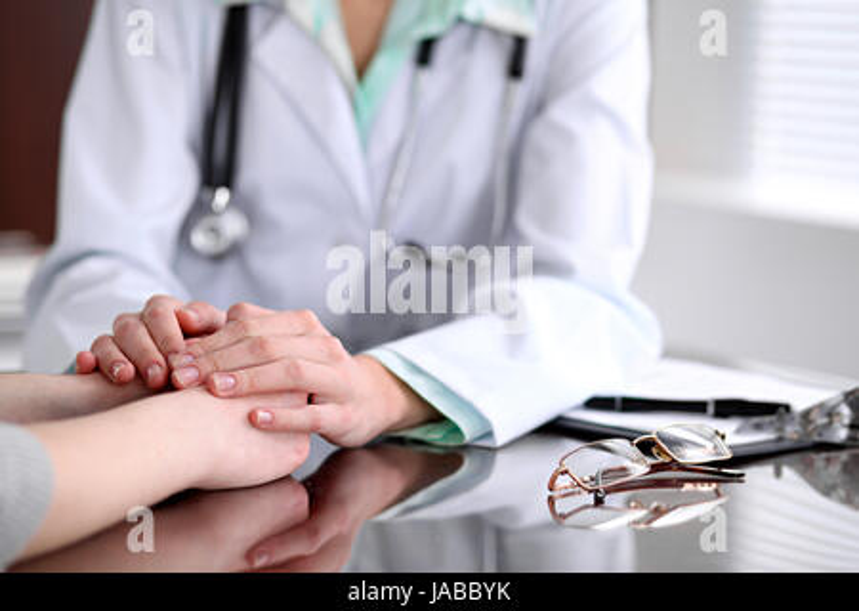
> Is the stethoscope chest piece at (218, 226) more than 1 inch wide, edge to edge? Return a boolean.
True
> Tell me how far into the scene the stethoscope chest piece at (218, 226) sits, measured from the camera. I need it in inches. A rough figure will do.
~56 inches.
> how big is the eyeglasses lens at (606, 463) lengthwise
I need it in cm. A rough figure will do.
~5 centimeters.
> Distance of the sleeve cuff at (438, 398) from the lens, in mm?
~1126 millimeters.
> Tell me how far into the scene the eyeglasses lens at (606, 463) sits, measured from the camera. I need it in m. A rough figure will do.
~1.02 meters.
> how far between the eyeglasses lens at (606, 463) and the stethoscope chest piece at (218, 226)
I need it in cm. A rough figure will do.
~51 centimeters.
